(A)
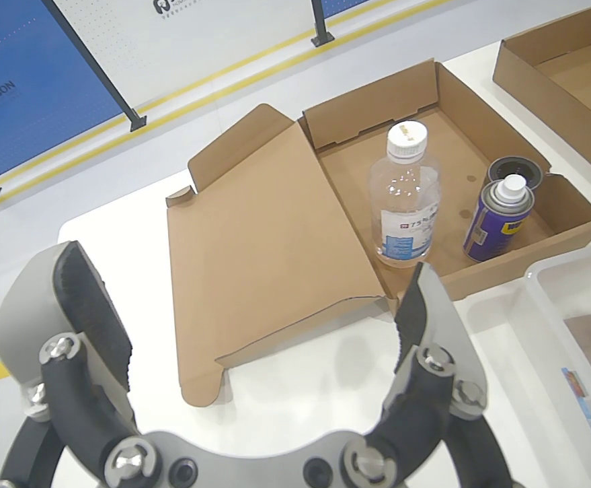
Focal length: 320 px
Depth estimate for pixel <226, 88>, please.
approx. 219.5 centimetres
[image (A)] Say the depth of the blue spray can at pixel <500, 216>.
approx. 32.1 centimetres
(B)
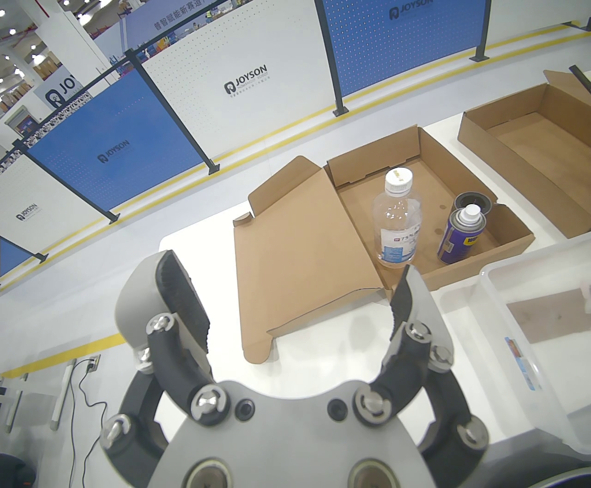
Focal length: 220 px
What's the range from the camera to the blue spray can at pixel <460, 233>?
approx. 29.3 centimetres
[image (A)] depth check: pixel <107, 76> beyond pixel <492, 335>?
yes
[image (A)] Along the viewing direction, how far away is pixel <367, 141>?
approx. 52.7 centimetres
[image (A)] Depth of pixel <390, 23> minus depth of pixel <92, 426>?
approx. 207.2 centimetres
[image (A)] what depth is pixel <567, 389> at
approx. 26.5 centimetres
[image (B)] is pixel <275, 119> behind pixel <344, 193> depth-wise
yes
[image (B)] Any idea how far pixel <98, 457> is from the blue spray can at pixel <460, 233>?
approx. 198.4 centimetres
